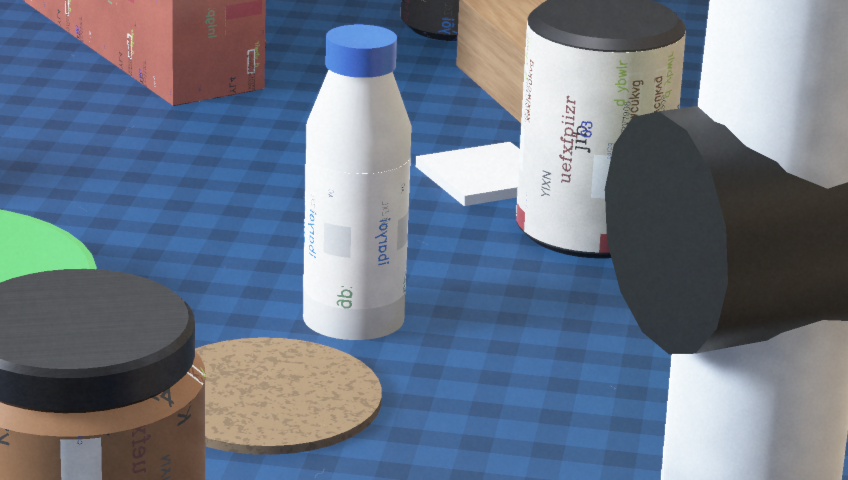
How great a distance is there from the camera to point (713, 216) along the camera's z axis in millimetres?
733

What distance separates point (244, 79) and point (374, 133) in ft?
1.030

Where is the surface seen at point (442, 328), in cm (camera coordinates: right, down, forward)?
(0.8, 3.9, 108.8)

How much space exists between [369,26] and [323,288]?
116 mm

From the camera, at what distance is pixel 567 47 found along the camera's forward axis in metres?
1.120

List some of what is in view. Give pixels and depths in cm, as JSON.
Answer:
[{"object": "bottle", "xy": [357, 190], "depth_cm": 104.5}, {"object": "tile", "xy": [475, 172], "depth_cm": 123.8}]

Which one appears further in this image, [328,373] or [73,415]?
[328,373]

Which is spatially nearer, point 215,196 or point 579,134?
point 579,134

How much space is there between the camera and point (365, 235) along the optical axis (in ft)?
3.459

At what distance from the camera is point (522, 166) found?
1.168m

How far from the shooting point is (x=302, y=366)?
1041mm

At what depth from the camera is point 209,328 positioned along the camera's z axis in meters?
1.080

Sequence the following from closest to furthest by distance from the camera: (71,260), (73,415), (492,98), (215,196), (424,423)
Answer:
(73,415) → (424,423) → (71,260) → (215,196) → (492,98)

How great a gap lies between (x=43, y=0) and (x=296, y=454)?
0.541 m

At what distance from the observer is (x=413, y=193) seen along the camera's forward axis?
1.225 m

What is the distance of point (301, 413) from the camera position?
100.3cm

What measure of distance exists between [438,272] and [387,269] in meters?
0.079

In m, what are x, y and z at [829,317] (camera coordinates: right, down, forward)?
(0.126, 0.024, 0.764)
